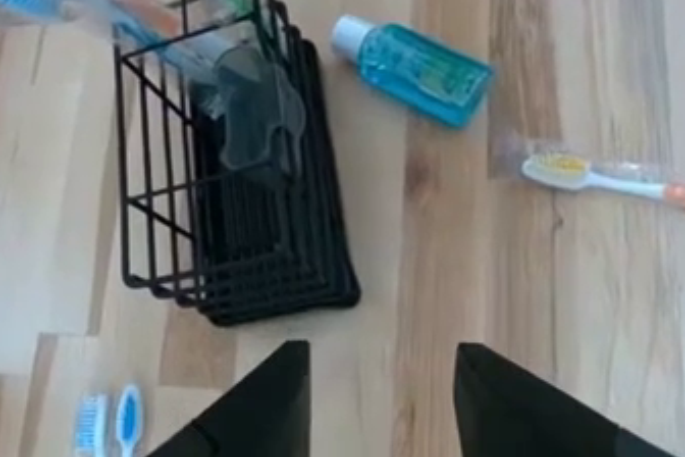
Q1. Tapping the blue-bristled toothbrush at (90, 419) on its right side as the camera sees it: will that move the blue-bristled toothbrush at (90, 419) away from the small blue bottle at (439, 80)?
Options: no | yes
A1. yes

Q2. If the blue-bristled toothbrush at (90, 419) got shoved toward the small blue bottle at (439, 80), would it move to the right from the camera's view?
Options: no | yes
A2. yes

